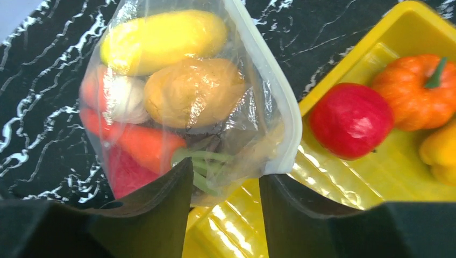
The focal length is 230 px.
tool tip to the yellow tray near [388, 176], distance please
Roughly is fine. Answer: 237 mm
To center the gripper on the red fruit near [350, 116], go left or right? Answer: right
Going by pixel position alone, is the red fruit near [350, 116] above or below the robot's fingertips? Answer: above
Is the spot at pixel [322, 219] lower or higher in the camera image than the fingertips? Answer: lower
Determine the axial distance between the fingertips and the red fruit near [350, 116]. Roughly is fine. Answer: 66 mm
